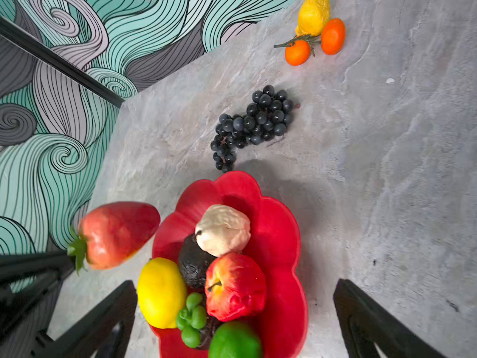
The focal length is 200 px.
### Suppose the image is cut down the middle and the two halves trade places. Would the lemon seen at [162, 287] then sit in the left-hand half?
no

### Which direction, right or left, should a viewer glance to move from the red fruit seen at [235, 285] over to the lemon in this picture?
left

